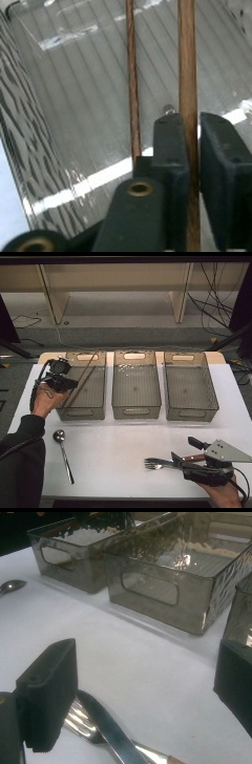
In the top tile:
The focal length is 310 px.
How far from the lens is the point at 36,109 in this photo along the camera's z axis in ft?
0.65

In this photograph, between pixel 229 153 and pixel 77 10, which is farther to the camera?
pixel 77 10

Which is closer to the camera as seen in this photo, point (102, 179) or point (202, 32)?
point (102, 179)

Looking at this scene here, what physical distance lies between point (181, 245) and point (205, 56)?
159mm

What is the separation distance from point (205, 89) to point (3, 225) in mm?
147

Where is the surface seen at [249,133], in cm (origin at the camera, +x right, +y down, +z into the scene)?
(7.8, 0.5, 18.8)

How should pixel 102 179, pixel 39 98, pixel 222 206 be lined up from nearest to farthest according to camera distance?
1. pixel 222 206
2. pixel 102 179
3. pixel 39 98

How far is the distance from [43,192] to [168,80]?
0.11 m

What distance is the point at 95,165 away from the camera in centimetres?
19.4

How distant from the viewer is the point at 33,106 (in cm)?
19.4

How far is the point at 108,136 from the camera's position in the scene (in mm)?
198

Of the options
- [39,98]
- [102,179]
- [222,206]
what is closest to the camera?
[222,206]

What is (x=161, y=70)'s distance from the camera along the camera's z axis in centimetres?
20.9

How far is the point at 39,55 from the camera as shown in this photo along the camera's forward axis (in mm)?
223

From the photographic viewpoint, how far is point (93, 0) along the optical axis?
0.23 m

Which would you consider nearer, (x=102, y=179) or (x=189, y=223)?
(x=189, y=223)

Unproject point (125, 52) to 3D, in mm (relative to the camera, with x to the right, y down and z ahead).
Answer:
(0, -51, 216)

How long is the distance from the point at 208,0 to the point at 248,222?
193mm

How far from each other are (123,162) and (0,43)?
0.321 feet

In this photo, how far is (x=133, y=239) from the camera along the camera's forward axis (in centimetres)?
5.6

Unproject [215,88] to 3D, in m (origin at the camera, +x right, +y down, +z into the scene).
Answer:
(0.060, -0.025, 0.201)

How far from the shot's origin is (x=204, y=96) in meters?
0.20
